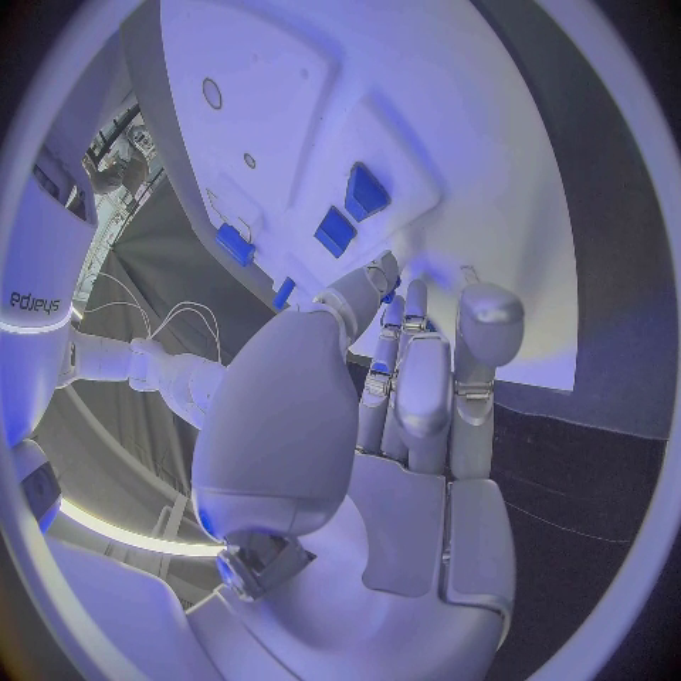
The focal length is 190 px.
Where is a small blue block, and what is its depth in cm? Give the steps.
Position in the image: (365, 195)
Endpoints: (349, 179), (376, 212)
Size in pixels = √((376 − 349)² + (212 − 179)²) = 43 px
Real size ≈ 1.9 cm
Depth = focal length × real size ÷ size in pixels = 190 × 1.9 ÷ 43 = 8.4 cm
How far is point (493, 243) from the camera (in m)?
0.078
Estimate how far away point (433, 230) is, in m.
0.097
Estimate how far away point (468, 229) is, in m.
0.082
